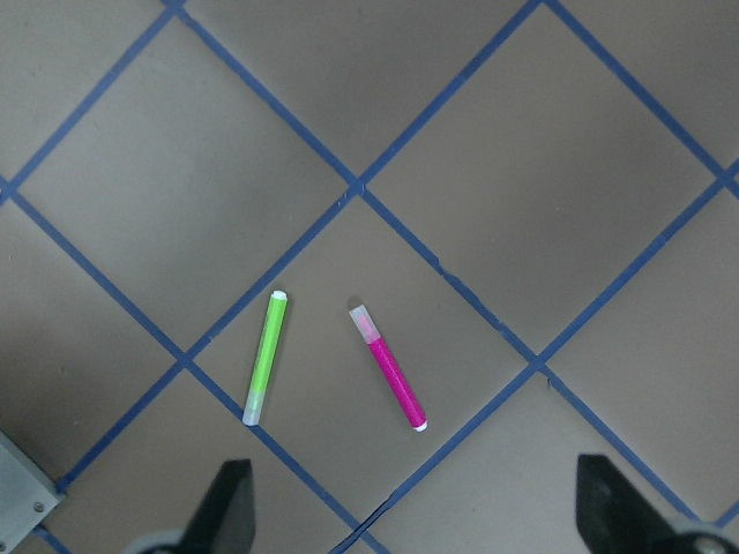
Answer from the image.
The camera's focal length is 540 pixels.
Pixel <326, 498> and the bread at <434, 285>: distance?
no bread in view

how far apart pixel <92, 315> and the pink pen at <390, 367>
29.8 centimeters

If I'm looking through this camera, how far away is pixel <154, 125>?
50.9 centimeters

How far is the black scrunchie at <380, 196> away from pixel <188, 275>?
black scrunchie not visible

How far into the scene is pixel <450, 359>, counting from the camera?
51.5 centimeters

